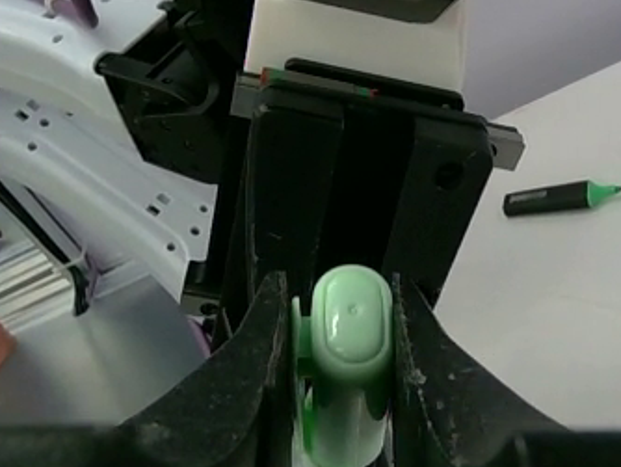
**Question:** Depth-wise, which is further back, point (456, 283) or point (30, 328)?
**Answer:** Point (30, 328).

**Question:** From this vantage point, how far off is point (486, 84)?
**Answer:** 0.778 meters.

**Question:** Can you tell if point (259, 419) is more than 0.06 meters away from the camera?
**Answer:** Yes.

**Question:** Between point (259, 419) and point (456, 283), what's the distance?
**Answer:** 0.528 meters.

